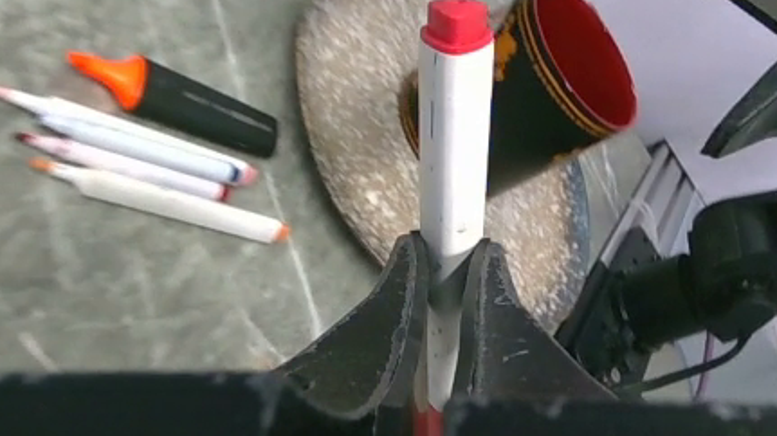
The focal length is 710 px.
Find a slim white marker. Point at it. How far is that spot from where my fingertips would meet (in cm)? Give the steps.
Where the fingertips would meet: at (459, 256), depth ≈ 14.9 cm
Slim white marker: at (107, 186), depth ≈ 28.2 cm
Ahead = object depth − fingertip depth = 28.2 − 14.9 = 13.3 cm
Right of the fingertips ≈ -14.7 cm
Down from the fingertips ≈ -1.2 cm
Distance = √(ahead² + right² + down²) = √(13.3² + (-14.7)² + (-1.2)²) = 19.9 cm
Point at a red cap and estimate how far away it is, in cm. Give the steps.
Location: (457, 27)
Edges: (422, 27), (489, 27)
Size in the image = 489 − 422 = 67 px
Real size ≈ 1.1 cm
Depth = focal length × real size ÷ size in the image = 710 × 1.1 ÷ 67 = 11.7 cm
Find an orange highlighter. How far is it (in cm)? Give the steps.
Location: (155, 94)
Edges: (69, 53), (275, 148)
Size in the image = √((275 − 69)² + (148 − 53)²) = 227 px
Real size ≈ 9.9 cm
Depth = focal length × real size ÷ size in the image = 710 × 9.9 ÷ 227 = 31.0 cm
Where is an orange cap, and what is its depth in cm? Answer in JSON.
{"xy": [123, 76], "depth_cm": 30.2}
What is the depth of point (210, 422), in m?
0.033
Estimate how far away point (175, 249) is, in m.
0.303
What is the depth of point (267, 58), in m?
0.390
